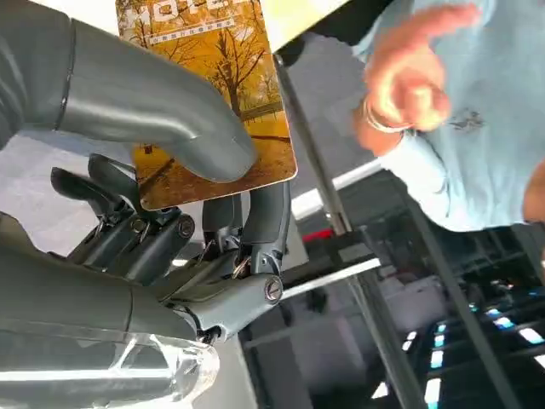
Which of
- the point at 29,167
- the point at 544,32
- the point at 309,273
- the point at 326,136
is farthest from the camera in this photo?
the point at 326,136

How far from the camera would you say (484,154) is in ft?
2.159

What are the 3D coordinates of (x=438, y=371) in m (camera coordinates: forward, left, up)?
(3.238, -1.417, -1.436)

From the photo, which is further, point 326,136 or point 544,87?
point 326,136

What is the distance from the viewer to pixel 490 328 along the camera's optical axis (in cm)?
314.8

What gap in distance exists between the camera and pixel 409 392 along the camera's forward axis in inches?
121.74

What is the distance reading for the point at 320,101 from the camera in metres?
2.269

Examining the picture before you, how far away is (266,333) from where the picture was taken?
3.771 m

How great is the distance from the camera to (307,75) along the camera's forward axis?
78.80 inches

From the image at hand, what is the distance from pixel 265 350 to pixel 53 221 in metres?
2.394

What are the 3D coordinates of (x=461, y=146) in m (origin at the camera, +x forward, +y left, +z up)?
(0.672, -0.331, 0.102)

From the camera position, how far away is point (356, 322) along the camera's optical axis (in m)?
3.539

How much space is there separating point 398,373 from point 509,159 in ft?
9.806

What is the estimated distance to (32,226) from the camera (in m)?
2.398

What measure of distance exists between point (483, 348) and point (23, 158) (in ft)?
11.724

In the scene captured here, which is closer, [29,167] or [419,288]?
[29,167]

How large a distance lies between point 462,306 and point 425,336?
1.355 feet

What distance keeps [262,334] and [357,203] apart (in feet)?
5.411

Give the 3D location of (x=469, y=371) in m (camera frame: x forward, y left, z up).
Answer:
(3.158, -1.630, -1.394)

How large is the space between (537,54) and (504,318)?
3146 mm

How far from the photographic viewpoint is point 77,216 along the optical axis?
248.1 centimetres

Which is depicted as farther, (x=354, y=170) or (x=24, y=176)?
(x=354, y=170)

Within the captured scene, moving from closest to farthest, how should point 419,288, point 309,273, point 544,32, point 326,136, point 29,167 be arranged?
point 544,32 < point 309,273 < point 29,167 < point 326,136 < point 419,288
